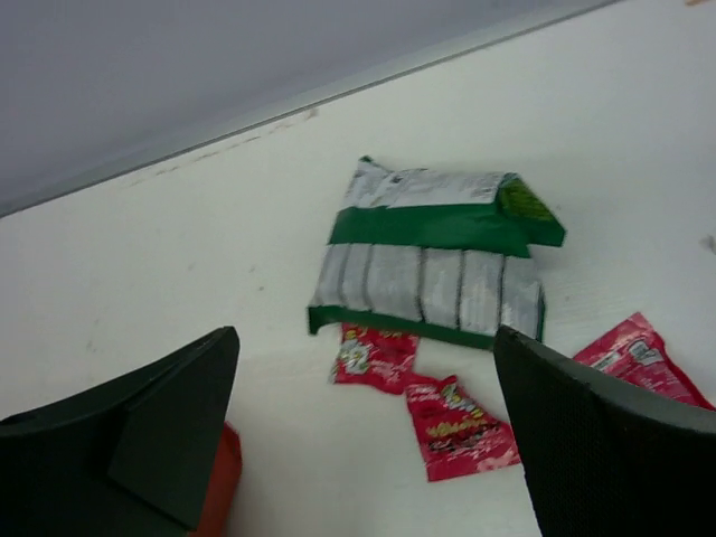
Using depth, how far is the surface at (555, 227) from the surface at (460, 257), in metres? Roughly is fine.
It comes to 0.07 metres.

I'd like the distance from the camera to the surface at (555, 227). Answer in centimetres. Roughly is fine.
I'd say 32 centimetres.

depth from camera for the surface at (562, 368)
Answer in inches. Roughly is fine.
Roughly 4 inches from the viewpoint.

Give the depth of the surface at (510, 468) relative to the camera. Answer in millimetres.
It's 383 millimetres away.

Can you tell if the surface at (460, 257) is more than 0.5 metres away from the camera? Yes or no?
no

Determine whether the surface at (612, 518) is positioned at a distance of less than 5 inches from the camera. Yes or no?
yes

